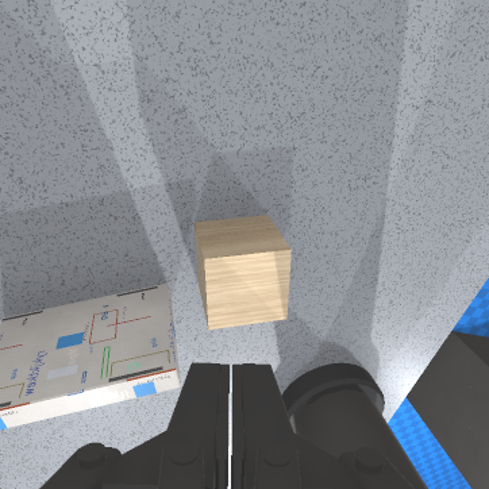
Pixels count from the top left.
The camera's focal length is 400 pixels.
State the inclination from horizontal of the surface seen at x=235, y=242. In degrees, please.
90 degrees

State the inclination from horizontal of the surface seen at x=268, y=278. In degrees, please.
0 degrees

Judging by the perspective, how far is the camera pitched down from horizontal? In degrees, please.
60 degrees

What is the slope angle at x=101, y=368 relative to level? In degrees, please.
90 degrees

